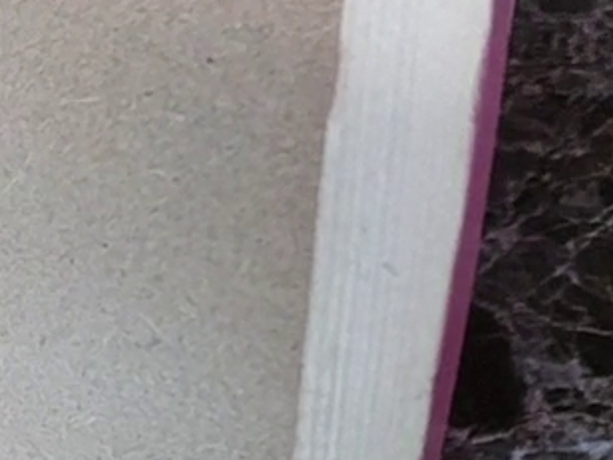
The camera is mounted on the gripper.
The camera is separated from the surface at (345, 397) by 3 in.
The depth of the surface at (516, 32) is 3 in.
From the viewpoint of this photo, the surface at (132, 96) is 3 in away.
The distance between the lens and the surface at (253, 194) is 3 in.
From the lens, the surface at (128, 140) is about 3 in away.
